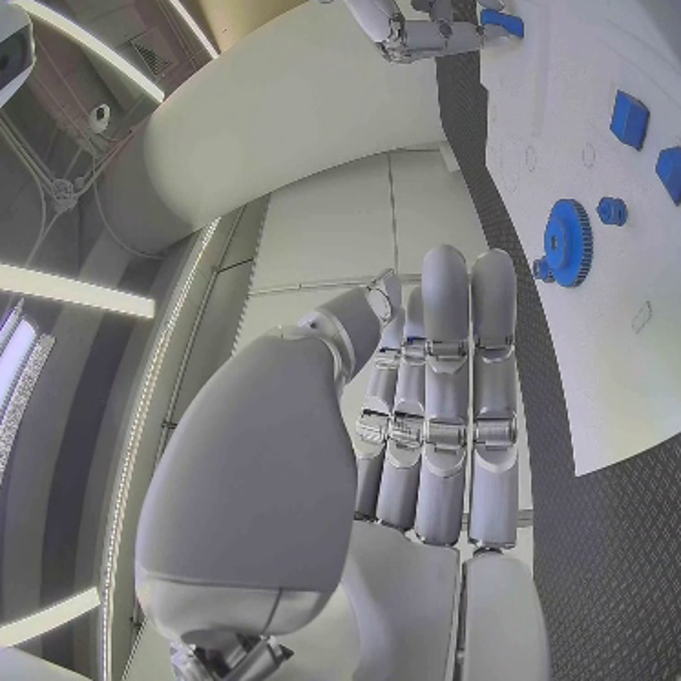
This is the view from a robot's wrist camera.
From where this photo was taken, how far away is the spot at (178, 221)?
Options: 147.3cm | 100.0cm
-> 147.3cm
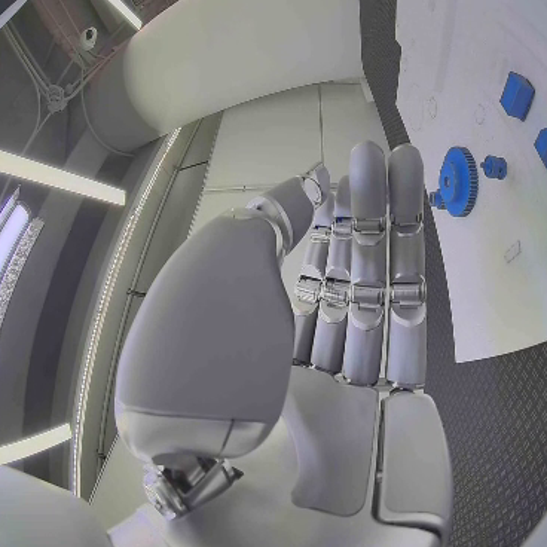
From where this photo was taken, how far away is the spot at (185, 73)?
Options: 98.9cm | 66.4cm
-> 98.9cm
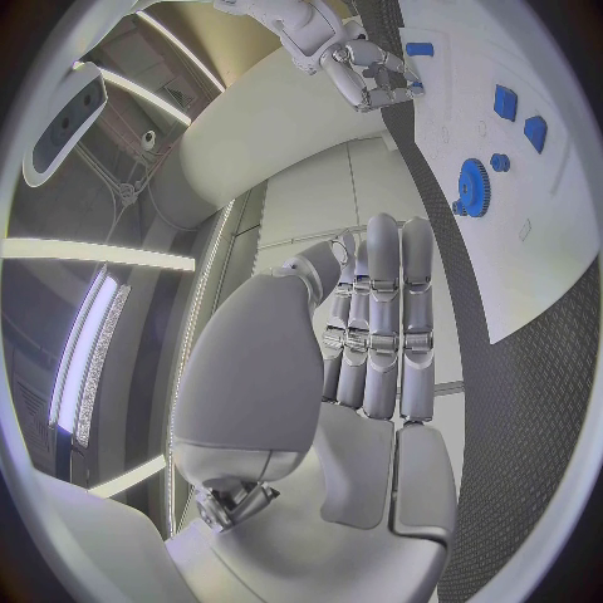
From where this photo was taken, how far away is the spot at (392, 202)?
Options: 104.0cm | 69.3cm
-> 104.0cm
